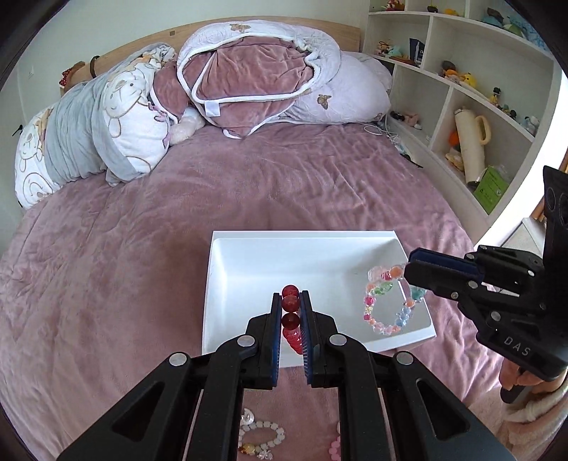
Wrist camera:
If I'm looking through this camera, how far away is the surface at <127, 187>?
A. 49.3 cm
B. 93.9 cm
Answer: A
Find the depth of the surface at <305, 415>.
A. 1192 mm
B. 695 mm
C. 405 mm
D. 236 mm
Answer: D
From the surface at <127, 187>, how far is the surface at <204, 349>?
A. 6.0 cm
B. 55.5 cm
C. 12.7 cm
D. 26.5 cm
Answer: B
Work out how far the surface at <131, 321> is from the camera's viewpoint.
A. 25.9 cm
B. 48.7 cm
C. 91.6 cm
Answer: A
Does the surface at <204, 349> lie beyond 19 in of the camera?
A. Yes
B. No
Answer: B
